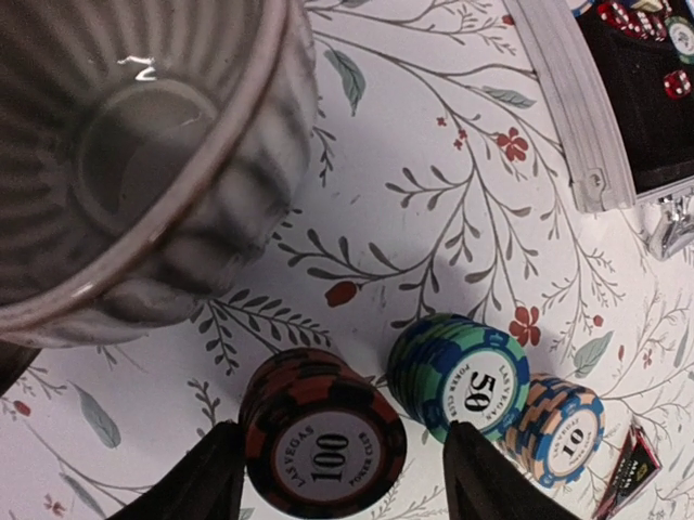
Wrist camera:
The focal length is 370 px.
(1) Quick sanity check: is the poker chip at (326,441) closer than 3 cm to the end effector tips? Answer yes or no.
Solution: Yes
